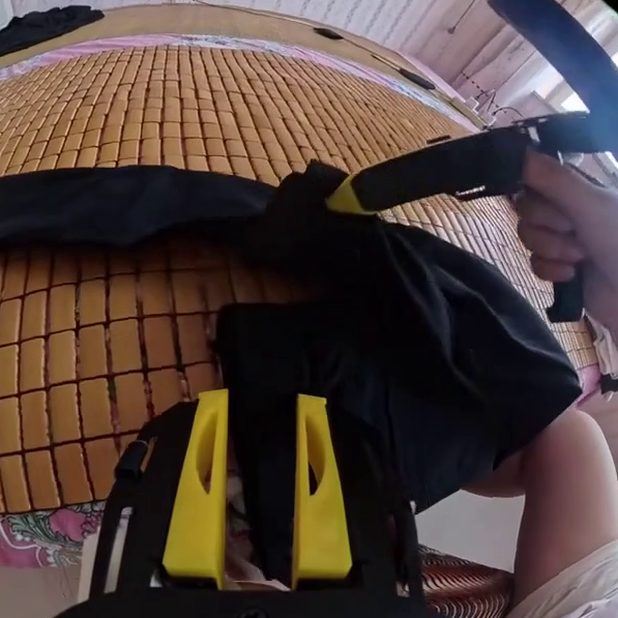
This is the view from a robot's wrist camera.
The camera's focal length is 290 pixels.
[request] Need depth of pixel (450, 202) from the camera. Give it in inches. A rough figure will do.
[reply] Roughly 19 inches from the viewpoint.
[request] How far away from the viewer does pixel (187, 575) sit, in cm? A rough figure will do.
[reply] Close to 4 centimetres.
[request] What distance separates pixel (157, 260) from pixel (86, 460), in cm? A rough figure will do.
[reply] Just about 16 centimetres.
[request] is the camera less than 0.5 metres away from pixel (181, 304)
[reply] Yep.
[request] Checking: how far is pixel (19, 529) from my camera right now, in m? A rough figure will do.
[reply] It's roughly 0.09 metres from the lens.
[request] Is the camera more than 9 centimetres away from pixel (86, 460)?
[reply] Yep.
